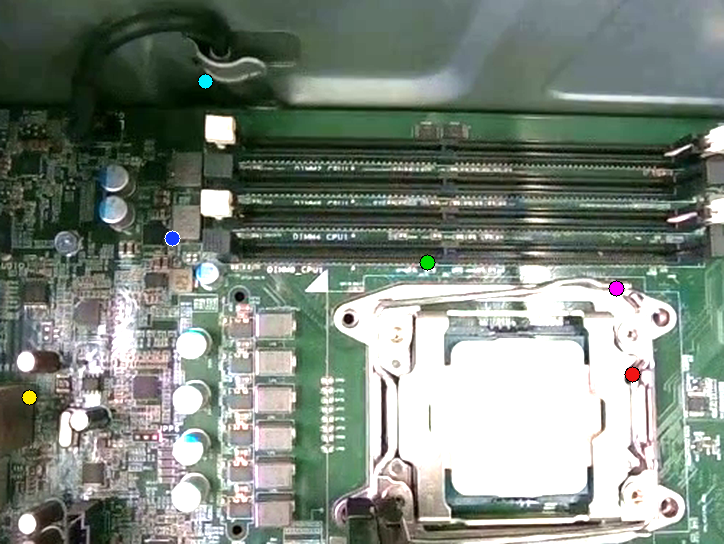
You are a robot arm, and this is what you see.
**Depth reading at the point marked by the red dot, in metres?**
0.166 m.

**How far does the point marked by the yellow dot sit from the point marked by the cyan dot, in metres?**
0.101 m.

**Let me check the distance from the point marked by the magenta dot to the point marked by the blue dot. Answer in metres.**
0.132 m.

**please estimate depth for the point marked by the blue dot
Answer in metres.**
0.165 m.

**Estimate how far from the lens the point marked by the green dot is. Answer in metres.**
0.169 m.

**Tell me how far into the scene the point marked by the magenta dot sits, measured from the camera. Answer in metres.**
0.172 m.

